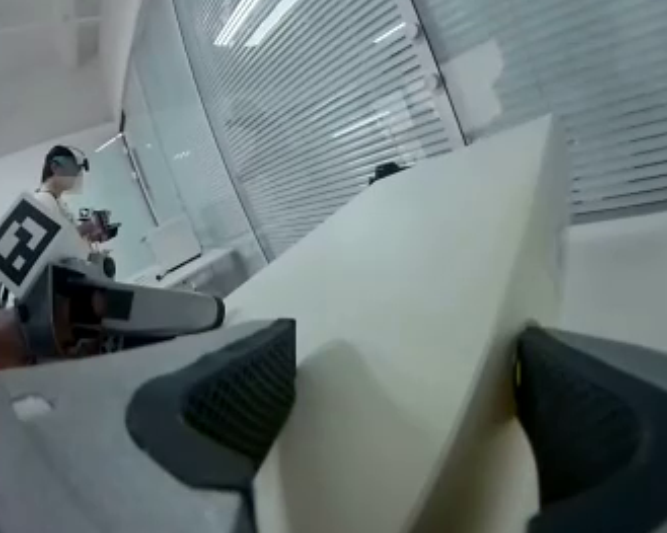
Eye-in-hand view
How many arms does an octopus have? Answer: An octopus has eight arms.
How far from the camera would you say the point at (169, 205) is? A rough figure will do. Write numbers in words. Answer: One hundred inches.
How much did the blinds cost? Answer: Can't tell from the photo
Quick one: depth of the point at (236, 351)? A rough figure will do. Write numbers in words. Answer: Three inches.
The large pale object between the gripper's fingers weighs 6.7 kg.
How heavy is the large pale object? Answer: 6.7 kg
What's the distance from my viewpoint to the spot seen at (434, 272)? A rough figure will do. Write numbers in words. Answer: Four inches.
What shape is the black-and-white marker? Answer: Square
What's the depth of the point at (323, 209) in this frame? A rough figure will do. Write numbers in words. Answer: Thirty-eight inches.
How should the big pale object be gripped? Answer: Firmly, by its opposite sides
